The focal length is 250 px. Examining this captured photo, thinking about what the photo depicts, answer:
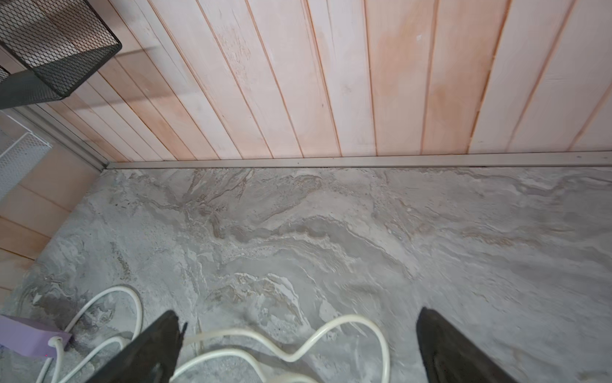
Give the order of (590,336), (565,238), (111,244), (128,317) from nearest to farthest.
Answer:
(590,336), (565,238), (128,317), (111,244)

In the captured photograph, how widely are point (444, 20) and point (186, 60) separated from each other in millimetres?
373

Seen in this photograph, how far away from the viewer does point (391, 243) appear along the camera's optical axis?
0.34 m

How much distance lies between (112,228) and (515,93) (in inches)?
29.69

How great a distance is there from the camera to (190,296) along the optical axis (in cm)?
39.0

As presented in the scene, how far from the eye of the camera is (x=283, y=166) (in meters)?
0.48

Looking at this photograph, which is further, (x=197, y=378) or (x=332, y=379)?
(x=197, y=378)

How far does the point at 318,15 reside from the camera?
0.986 ft

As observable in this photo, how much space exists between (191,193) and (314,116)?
30.4cm

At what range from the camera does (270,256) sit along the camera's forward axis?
38.5cm

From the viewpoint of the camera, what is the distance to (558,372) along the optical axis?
234 mm

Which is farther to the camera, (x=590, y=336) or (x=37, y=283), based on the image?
(x=37, y=283)

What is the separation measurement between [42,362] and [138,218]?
0.25 metres

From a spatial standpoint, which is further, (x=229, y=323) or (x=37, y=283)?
(x=37, y=283)

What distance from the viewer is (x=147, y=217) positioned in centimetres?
52.4

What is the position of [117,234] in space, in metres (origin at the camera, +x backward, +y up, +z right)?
(-0.524, -0.086, -0.404)

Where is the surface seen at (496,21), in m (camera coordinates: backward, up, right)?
(-0.261, 0.169, 0.203)

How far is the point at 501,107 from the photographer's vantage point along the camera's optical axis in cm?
32.8

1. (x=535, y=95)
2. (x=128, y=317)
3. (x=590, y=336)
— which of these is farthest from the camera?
(x=128, y=317)

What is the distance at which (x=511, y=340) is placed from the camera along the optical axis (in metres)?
0.25

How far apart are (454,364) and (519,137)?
397mm

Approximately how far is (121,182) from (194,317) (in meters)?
0.45

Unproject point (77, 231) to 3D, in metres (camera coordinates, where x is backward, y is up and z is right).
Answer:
(-0.574, -0.087, -0.541)
